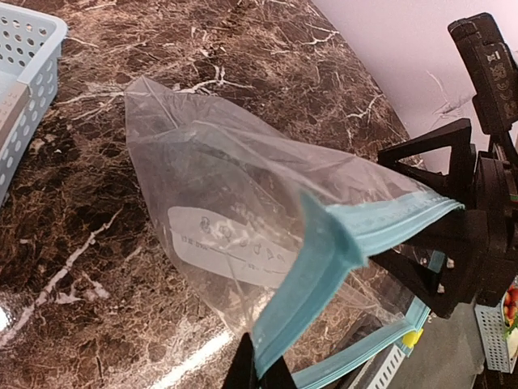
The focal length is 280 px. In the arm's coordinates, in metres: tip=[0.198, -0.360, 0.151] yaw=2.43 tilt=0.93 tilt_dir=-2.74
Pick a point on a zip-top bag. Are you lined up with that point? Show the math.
Zip-top bag: pixel (234, 186)
Where the gripper would land if lowered straight down: (172, 319)
Offset right in the picture ≈ 0.048 m
Offset up in the picture ≈ 0.119 m
Picture right, in the arm's axes = (cos(yaw), sin(yaw)) = (cos(2.43), sin(2.43)) = (-0.757, 0.653)
Picture up, in the arm's axes = (-sin(yaw), cos(yaw)) = (-0.653, -0.757)
Move = offset right · picture right + offset up · picture up = 0.048 · (-0.757, 0.653) + 0.119 · (-0.653, -0.757) = (-0.114, -0.059) m
Goal = tip + move = (0.198, -0.360) + (-0.114, -0.059) = (0.084, -0.419) m
Distance to move = √((-0.114)² + (-0.059)²) = 0.128 m
Lined up (within 0.02 m)? 0.128 ≥ 0.02, so no
